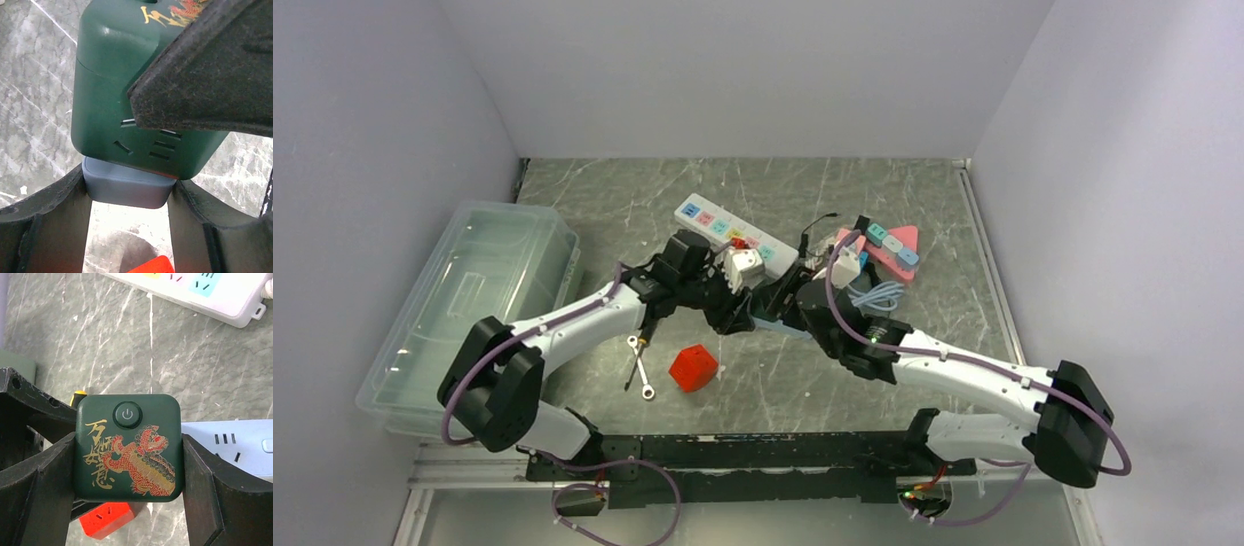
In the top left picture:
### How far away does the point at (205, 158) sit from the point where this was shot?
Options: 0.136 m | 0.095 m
0.095 m

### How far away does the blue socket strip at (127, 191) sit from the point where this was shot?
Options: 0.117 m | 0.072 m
0.117 m

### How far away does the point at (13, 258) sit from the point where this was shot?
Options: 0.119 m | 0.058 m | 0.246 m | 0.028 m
0.058 m

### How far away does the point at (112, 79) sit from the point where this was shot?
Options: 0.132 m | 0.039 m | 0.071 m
0.071 m

